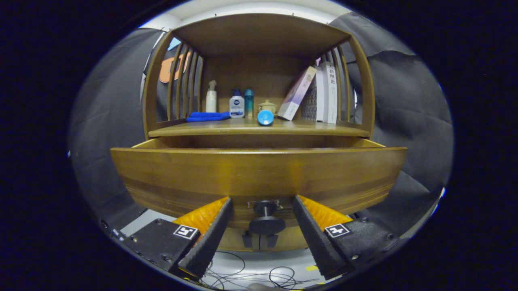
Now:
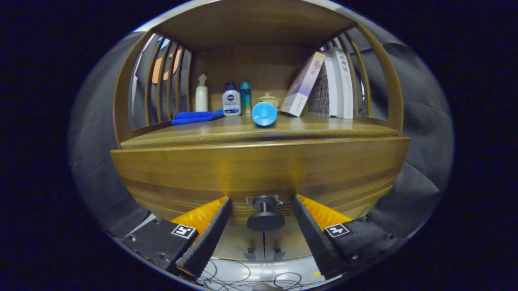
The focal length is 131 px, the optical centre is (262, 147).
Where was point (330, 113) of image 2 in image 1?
[317, 118]
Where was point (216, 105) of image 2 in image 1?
[224, 107]
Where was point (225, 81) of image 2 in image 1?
[232, 87]
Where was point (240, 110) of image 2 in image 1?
[243, 113]
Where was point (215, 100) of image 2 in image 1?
[223, 103]
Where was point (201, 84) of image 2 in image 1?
[211, 88]
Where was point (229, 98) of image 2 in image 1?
[235, 102]
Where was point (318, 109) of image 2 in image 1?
[308, 115]
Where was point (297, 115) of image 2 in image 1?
[289, 119]
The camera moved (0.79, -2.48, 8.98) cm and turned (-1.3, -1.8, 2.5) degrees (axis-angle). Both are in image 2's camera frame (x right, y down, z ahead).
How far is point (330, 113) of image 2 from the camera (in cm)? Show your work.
Same point in image 1: (317, 118)
Lens distortion: too large to triangulate
Depth by eye ≈ 31.4 cm
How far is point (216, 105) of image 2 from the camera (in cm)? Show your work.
Same point in image 1: (224, 107)
Lens distortion: too large to triangulate
Depth by eye ≈ 44.4 cm
